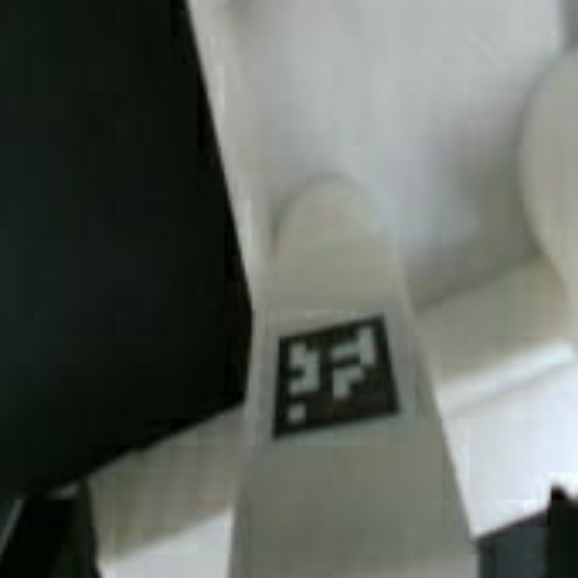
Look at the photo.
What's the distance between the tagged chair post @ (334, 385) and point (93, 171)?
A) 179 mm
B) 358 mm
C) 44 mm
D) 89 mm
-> D)
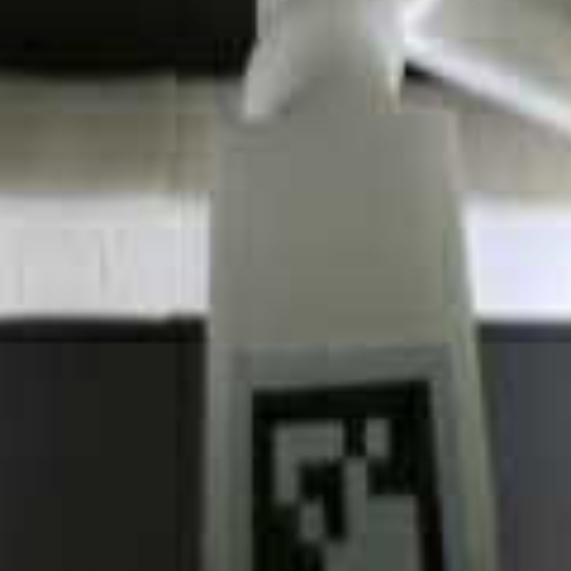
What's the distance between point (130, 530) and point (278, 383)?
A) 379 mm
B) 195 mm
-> B)
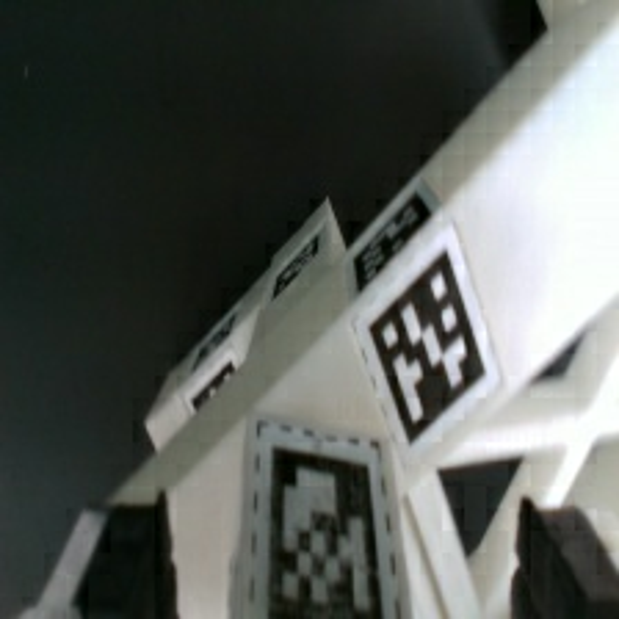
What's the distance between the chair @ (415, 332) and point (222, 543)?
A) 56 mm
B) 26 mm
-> A)
